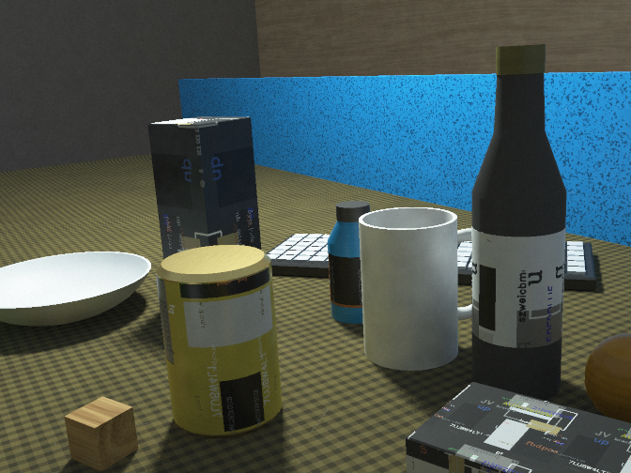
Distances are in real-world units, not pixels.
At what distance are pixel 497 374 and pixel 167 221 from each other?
1.145 feet

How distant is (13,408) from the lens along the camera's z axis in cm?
49.8

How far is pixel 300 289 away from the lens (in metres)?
0.72

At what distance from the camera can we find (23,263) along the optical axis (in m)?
0.75

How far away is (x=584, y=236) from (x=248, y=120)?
0.45m

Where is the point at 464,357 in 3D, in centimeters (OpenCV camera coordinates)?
(11.5, 9.3, 53.8)

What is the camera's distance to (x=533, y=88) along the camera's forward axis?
428 millimetres

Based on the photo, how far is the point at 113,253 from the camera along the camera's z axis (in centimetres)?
76.6

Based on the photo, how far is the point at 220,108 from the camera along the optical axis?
5.678 feet

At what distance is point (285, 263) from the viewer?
76.5 centimetres

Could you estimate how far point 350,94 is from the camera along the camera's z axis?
1.23 meters

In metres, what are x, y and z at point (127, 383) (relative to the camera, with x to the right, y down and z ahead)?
(-0.143, 0.112, 0.528)

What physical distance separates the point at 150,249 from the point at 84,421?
1.690 feet

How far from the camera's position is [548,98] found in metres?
0.86

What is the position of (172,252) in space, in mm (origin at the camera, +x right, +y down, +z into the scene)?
(-139, 16, 674)

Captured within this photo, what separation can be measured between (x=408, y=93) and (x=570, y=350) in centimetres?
63.7
